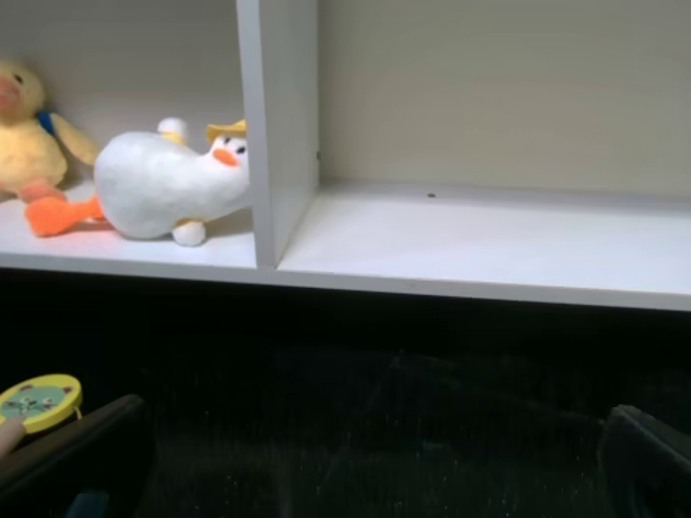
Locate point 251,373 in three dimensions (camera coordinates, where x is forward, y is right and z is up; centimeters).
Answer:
(36.1, -7.1, -8.7)

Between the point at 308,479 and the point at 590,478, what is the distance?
0.551ft

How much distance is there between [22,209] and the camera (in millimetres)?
397

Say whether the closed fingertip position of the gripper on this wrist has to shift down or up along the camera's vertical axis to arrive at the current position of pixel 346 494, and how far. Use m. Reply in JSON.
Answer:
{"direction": "down", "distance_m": 0.102}

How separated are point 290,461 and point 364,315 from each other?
6.51 inches

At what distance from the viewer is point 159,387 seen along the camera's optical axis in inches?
13.74

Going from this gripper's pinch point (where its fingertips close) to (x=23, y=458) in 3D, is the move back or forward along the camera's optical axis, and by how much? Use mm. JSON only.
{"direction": "back", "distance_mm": 26}

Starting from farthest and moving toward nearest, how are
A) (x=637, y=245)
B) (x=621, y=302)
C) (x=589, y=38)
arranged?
(x=589, y=38)
(x=637, y=245)
(x=621, y=302)

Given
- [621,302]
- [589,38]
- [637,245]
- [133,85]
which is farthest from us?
[133,85]

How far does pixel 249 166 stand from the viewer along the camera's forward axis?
28.8cm

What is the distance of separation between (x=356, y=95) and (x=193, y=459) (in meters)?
0.332

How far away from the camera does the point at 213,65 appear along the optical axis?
42.8 cm

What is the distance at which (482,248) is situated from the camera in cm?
34.9

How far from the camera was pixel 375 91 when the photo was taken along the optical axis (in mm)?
441

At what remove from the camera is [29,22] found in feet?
1.418

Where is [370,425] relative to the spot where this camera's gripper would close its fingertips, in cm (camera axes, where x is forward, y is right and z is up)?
(21.3, 1.0, -7.9)

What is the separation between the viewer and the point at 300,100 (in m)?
0.363

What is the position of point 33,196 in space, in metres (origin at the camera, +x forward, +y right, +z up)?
(0.391, -0.247, 0.050)

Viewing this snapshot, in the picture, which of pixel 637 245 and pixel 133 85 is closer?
pixel 637 245

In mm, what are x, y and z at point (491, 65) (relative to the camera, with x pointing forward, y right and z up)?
(419, 133, 175)

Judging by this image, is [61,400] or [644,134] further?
[644,134]

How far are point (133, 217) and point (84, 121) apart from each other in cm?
19.4

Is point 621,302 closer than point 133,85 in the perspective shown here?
Yes

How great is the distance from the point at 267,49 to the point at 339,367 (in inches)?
8.94

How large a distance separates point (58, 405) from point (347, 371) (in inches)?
7.49

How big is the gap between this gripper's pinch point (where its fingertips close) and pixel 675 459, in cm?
5.3

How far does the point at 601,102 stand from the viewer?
0.420 m
